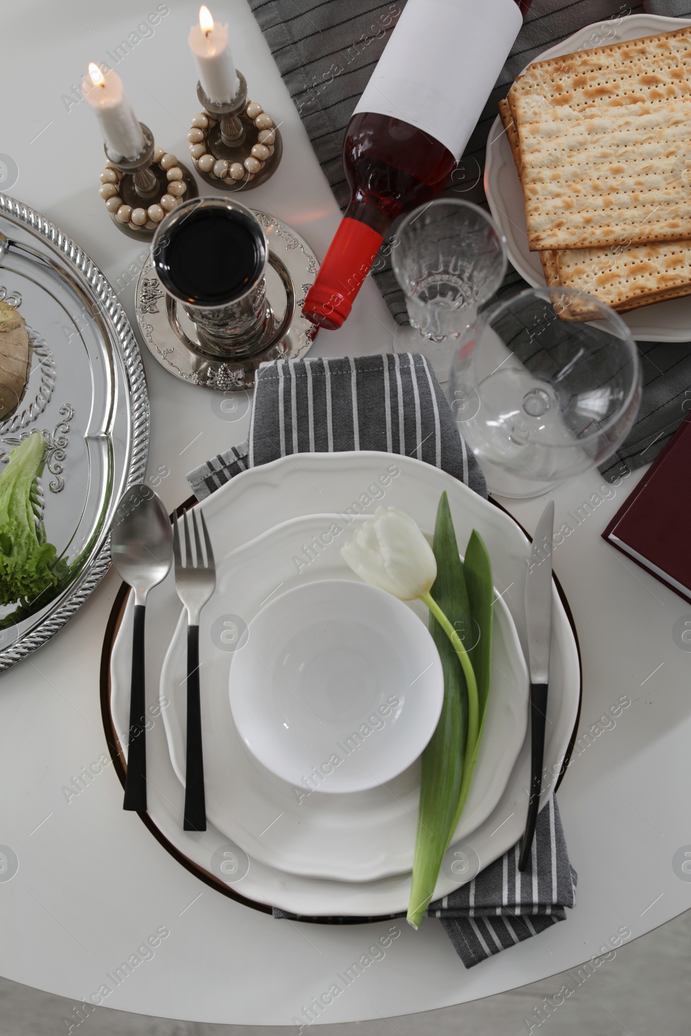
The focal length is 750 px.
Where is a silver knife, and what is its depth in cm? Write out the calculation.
Location: (537, 662)
Edges: (524, 867), (552, 500)
Apparent size = sqrt((552 - 524)^2 + (867 - 500)^2) = 368 px
Real size: about 21.4 cm
Depth = focal length * real size / apparent size = 750 * 21.4 / 368 = 43.6 cm
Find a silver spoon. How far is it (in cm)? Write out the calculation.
Location: (142, 576)
Edges: (136, 809), (142, 483)
Apparent size = sqrt((142 - 136)^2 + (809 - 483)^2) = 326 px
Real size: about 19.9 cm
Depth = focal length * real size / apparent size = 750 * 19.9 / 326 = 45.8 cm
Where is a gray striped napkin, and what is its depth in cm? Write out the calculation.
Location: (436, 440)
Edges: (324, 361), (519, 942)
Apparent size = sqrt((519 - 324)^2 + (942 - 361)^2) = 613 px
Real size: about 38.3 cm
Depth = focal length * real size / apparent size = 750 * 38.3 / 613 = 46.9 cm
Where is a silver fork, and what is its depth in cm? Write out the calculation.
Location: (195, 601)
Edges: (191, 514), (195, 828)
Apparent size = sqrt((195 - 191)^2 + (828 - 514)^2) = 314 px
Real size: about 18.1 cm
Depth = focal length * real size / apparent size = 750 * 18.1 / 314 = 43.2 cm
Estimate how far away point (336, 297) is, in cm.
44.3
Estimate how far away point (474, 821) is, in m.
0.418
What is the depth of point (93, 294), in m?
0.508
